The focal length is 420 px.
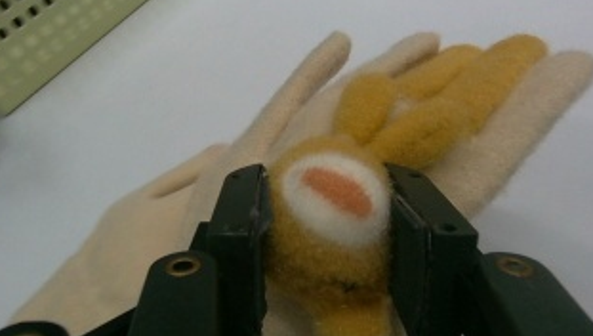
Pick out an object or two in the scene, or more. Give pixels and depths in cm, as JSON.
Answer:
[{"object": "cream glove", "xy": [498, 147], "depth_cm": 10.0}]

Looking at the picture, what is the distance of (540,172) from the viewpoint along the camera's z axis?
0.22 m

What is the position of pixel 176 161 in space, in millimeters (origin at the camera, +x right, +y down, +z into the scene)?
(-80, -4, 274)

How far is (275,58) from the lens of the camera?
318 millimetres

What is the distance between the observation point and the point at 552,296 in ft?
0.21

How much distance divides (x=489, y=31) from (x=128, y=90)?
272 millimetres

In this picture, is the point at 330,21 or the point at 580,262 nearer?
the point at 580,262

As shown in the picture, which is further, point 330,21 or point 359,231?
point 330,21

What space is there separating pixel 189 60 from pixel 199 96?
0.153ft

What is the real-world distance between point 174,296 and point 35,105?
34.7cm

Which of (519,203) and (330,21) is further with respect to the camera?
(330,21)

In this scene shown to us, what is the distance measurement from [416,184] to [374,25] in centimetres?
25.8

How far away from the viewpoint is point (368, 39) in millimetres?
312

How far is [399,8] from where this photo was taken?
1.075ft

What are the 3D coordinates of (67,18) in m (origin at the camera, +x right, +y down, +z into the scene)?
(-0.193, -0.126, 0.345)

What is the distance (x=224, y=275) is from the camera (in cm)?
7.4

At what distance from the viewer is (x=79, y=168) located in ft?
0.94

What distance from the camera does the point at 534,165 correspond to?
22.4cm
